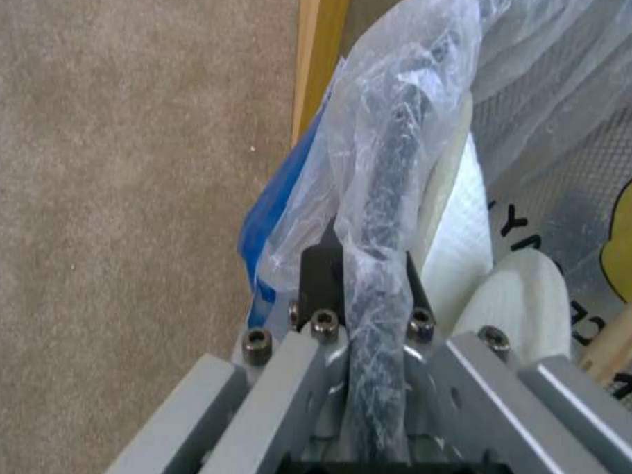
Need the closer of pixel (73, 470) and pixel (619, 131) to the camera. Pixel (619, 131), I think.
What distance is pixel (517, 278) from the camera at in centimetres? I'd say 13.7 centimetres.
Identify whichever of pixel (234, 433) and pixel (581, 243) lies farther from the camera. Pixel (581, 243), by depth.
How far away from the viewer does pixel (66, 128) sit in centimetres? Pixel (66, 128) sits about 43.7 centimetres away.
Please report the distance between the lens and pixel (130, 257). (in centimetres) That's 39.4 centimetres.
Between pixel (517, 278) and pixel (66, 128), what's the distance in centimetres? roughly 51.6 centimetres
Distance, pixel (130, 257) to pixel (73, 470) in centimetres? It's about 16.7 centimetres.
